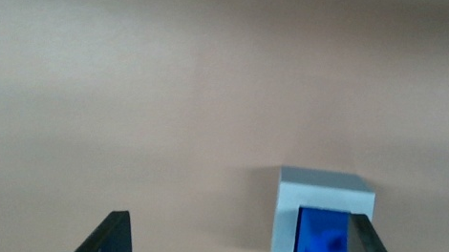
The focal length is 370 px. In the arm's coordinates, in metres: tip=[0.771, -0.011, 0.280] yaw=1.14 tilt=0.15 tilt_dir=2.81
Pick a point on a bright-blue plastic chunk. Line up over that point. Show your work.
Bright-blue plastic chunk: at (323, 228)
Spot straight below the gripper: (266, 137)
Gap right in the image ≈ 0.049 m
Gap up in the image ≈ -0.062 m
Image right, in the arm's axes = (cos(yaw), sin(yaw)) = (cos(1.14), sin(1.14)) = (0.418, 0.909)
Image up, in the arm's axes = (-sin(yaw), cos(yaw)) = (-0.909, 0.418)
Move = gap right * image right + gap up * image up = 0.049 * (0.418, 0.909) + (-0.062) * (-0.909, 0.418) = (0.077, 0.019) m
Goal = tip + move = (0.771, -0.011) + (0.077, 0.019) = (0.848, 0.008) m
Distance to move = sqrt(0.077^2 + 0.019^2) = 0.079 m
Already lined up (within 0.02 m)? 0.079 >= 0.02, so no
